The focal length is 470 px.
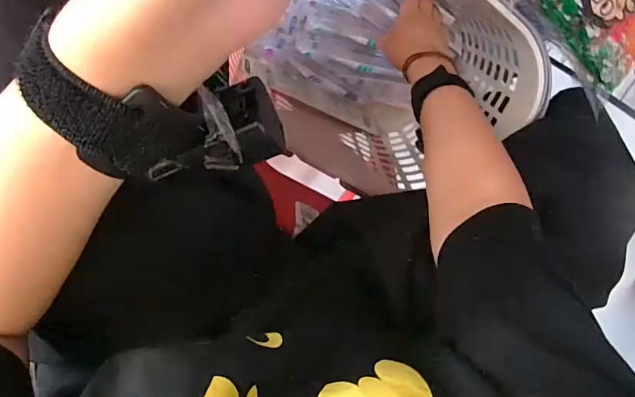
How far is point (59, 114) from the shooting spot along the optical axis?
0.130 m

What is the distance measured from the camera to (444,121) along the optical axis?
0.389 meters

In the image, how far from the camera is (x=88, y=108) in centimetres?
13.1

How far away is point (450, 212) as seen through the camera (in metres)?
0.335

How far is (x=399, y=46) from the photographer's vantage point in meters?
0.500

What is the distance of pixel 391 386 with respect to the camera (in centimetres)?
23.9

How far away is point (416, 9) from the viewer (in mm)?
515

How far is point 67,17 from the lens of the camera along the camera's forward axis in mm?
122
